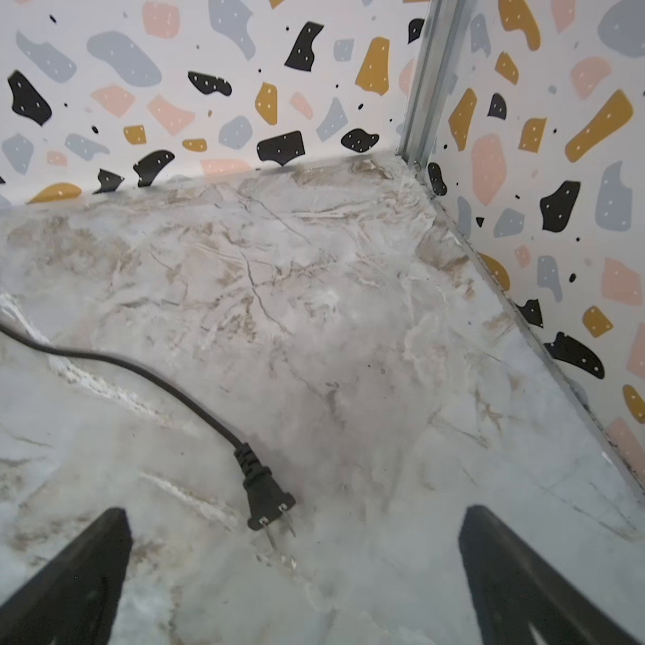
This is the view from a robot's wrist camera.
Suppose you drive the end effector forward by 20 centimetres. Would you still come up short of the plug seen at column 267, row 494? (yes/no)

no

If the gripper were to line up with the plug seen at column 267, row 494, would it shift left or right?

left

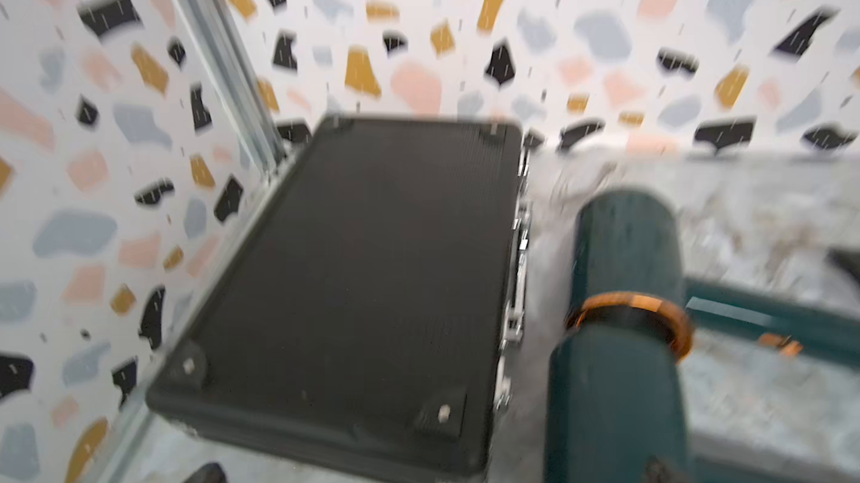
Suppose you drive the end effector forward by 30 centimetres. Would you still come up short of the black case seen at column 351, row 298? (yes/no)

no

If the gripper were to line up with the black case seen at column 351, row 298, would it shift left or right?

left

